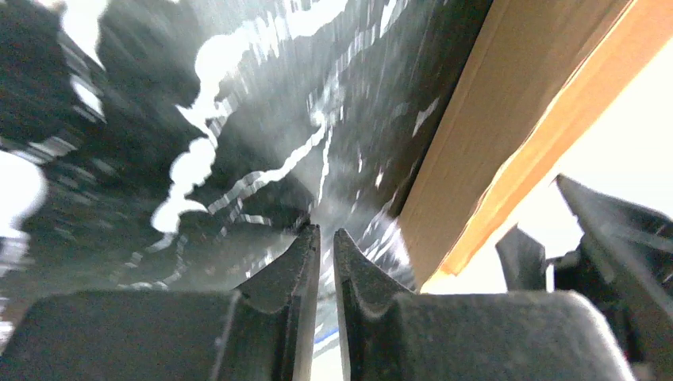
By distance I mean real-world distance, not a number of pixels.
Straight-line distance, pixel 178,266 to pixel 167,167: 4.0 cm.
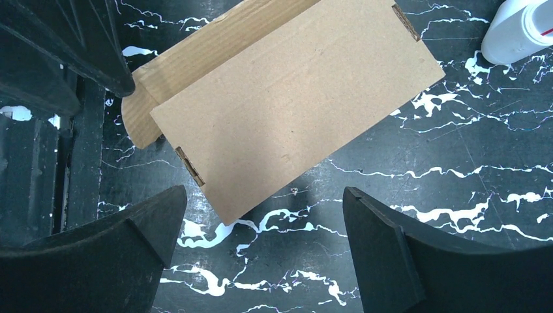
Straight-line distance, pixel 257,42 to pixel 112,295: 16.3 cm.
